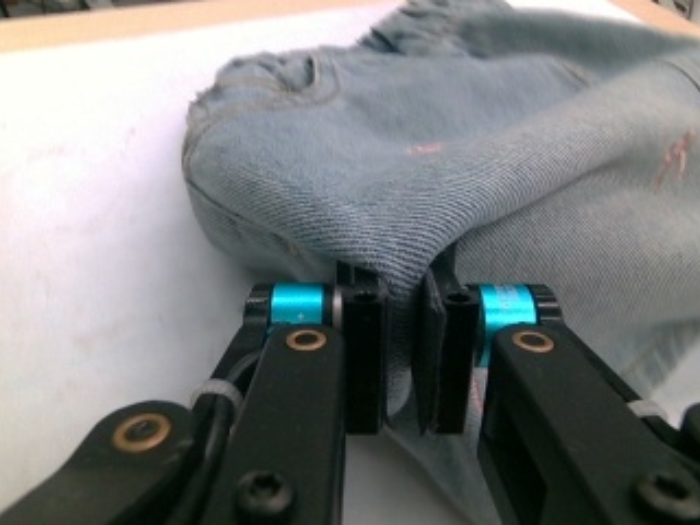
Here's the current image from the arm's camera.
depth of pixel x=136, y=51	28 centimetres
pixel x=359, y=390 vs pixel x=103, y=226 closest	pixel x=359, y=390
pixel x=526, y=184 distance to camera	13 centimetres
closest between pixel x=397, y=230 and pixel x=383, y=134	pixel x=397, y=230
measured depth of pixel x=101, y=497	5 centimetres
